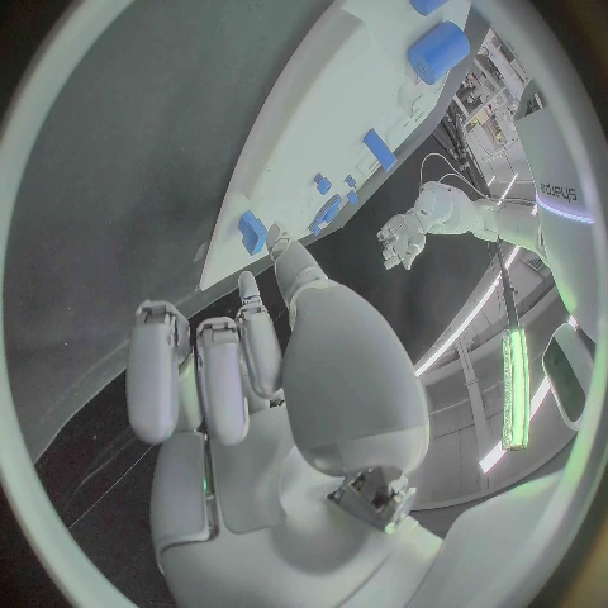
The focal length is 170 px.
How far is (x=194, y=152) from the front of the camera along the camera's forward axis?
0.206 ft

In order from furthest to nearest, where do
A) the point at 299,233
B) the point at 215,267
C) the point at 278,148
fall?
the point at 299,233
the point at 215,267
the point at 278,148

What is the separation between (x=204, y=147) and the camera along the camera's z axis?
0.213ft

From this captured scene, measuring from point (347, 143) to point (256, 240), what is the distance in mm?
113

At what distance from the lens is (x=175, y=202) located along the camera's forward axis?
0.250 ft

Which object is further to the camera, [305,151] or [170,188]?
[305,151]

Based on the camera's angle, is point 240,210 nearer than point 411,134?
Yes

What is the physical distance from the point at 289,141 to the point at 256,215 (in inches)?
2.90

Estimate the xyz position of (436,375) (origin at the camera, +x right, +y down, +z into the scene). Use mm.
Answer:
(2511, 1048, 2398)

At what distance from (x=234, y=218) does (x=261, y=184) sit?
0.039 meters

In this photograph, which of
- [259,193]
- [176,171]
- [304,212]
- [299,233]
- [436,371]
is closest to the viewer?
[176,171]

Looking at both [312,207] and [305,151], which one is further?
[312,207]

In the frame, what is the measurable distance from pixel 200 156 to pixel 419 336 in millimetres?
1557

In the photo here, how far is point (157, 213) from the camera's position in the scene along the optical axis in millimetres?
71

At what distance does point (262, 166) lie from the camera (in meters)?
0.090

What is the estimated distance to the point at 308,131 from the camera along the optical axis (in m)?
0.086

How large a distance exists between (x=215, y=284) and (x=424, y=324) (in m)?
1.474

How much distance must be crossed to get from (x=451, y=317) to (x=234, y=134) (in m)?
1.630

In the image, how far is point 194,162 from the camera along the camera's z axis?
0.221 feet

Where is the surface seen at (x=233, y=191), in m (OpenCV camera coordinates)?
(-0.044, -0.061, 0.102)

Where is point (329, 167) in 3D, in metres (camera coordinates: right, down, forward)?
(0.032, -0.111, 0.151)

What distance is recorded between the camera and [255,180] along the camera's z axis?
0.096 m

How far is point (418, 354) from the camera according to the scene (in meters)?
1.233
